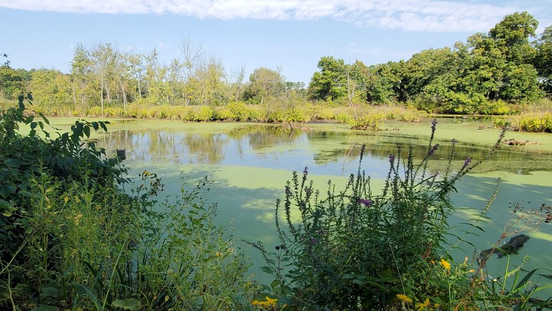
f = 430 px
**Depth to the fallen log in water at (503, 248), please. I need it in feet. Just the number.**
12.8

